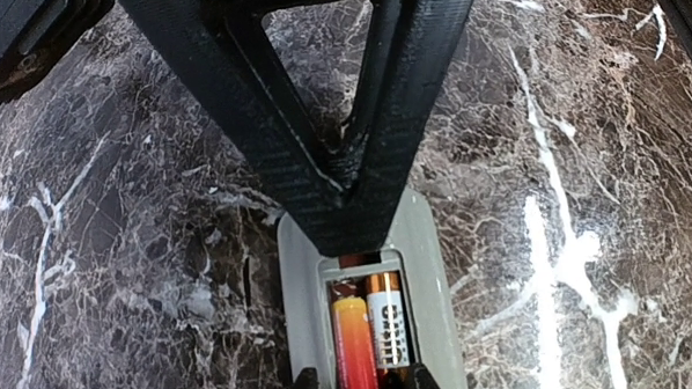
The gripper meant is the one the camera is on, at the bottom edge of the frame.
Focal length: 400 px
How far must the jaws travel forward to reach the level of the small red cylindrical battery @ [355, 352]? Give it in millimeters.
approx. 7mm

